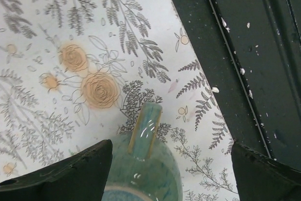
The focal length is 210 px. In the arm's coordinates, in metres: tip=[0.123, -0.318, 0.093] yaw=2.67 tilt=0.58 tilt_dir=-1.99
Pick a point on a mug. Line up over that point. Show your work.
Mug: at (148, 171)
Where the gripper would land: (174, 113)
Error right in the image ≈ -0.019 m
Error up in the image ≈ -0.029 m
Image right, in the arm's axes = (cos(yaw), sin(yaw)) = (cos(2.67), sin(2.67)) = (-0.891, 0.454)
Image up, in the arm's axes = (-sin(yaw), cos(yaw)) = (-0.454, -0.891)
Move = error right * image right + error up * image up = -0.019 * (-0.891, 0.454) + (-0.029) * (-0.454, -0.891) = (0.030, 0.017) m
Goal = tip + move = (0.123, -0.318) + (0.030, 0.017) = (0.153, -0.301) m
Length of the move = sqrt(0.030^2 + 0.017^2) = 0.034 m
Lined up to begin with (within 0.02 m)? 0.034 >= 0.02, so no
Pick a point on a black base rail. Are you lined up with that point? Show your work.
Black base rail: at (277, 88)
Where the gripper would land: (174, 113)
Error right in the image ≈ 0.108 m
Error up in the image ≈ 0.029 m
Image right, in the arm's axes = (cos(yaw), sin(yaw)) = (cos(2.67), sin(2.67)) = (-0.891, 0.454)
Image up, in the arm's axes = (-sin(yaw), cos(yaw)) = (-0.454, -0.891)
Move = error right * image right + error up * image up = 0.108 * (-0.891, 0.454) + 0.029 * (-0.454, -0.891) = (-0.109, 0.023) m
Goal = tip + move = (0.123, -0.318) + (-0.109, 0.023) = (0.014, -0.295) m
Length of the move = sqrt((-0.109)^2 + 0.023^2) = 0.111 m
Lined up (within 0.02 m)? 0.111 >= 0.02, so no
